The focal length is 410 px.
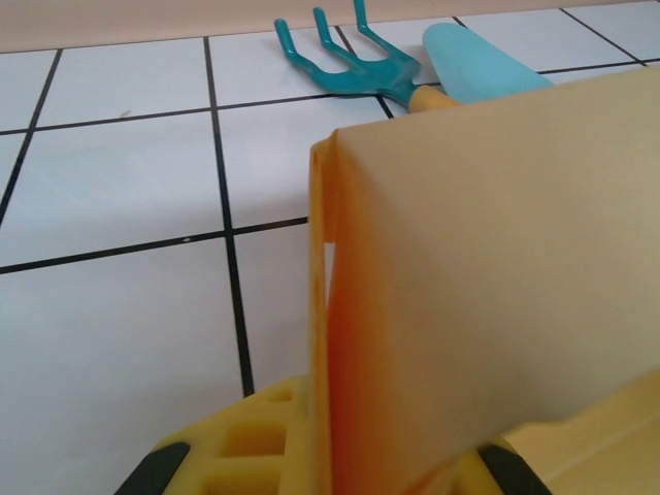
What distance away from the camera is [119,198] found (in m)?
0.191

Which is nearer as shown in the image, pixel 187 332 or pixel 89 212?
pixel 187 332

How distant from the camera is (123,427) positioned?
0.127 meters

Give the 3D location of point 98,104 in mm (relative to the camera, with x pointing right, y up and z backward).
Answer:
(-137, 86, -240)

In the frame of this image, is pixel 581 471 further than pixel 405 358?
Yes

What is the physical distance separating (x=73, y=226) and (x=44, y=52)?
0.595 ft

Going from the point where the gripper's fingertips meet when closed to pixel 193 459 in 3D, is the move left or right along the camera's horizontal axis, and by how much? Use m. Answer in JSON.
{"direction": "left", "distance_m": 0.021}

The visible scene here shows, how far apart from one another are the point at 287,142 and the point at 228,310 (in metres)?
0.106

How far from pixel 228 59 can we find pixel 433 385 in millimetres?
275

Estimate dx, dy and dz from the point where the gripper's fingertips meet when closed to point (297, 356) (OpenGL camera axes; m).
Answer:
(-0.012, -0.003, -0.050)

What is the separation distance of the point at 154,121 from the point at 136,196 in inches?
2.46

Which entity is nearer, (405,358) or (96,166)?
(405,358)

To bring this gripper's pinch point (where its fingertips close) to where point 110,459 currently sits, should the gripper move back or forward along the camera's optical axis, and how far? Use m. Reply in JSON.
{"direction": "forward", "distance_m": 0.027}

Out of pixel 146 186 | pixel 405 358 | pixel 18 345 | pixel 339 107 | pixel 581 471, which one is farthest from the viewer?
pixel 339 107

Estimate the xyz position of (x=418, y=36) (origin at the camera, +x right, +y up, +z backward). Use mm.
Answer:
(68, 161, -307)

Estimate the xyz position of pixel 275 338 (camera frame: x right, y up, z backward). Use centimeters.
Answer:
(-1.9, -3.2, -14.7)

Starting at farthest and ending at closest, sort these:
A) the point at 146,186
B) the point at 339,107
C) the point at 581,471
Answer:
the point at 339,107 > the point at 146,186 > the point at 581,471

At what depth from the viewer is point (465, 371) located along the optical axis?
0.218ft

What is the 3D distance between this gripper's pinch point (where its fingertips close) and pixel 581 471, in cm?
8.4

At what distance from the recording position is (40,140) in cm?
21.8

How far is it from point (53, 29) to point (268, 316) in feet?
0.957

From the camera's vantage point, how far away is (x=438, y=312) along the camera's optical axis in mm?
74

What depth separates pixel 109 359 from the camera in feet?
0.462

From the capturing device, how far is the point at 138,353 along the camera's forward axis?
0.143 m

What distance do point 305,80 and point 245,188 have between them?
105 millimetres

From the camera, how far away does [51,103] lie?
0.788 feet

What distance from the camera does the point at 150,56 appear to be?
0.916 feet
